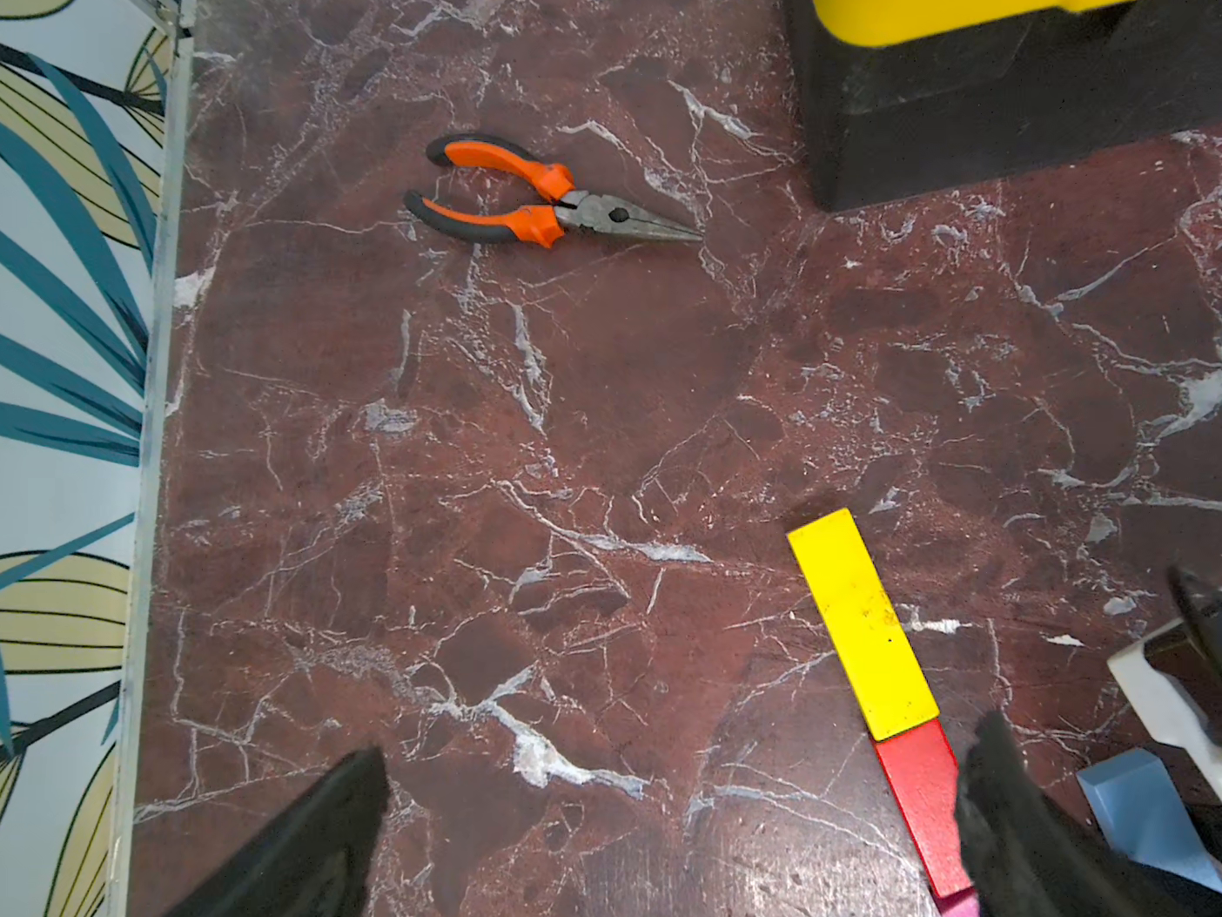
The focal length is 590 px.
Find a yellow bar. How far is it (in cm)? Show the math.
Location: (869, 637)
Edges: (831, 638), (894, 611)
Span in pixels = sqrt((894 - 831)^2 + (638 - 611)^2) = 69 px
True span ≈ 3.0 cm
Depth = focal length * true span / span in pixels = 590 * 3.0 / 69 = 25.7 cm
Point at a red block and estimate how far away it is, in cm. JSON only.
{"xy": [921, 767], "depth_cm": 24.7}
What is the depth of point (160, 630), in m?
0.32
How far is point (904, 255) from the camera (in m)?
0.29
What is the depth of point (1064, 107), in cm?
23.0
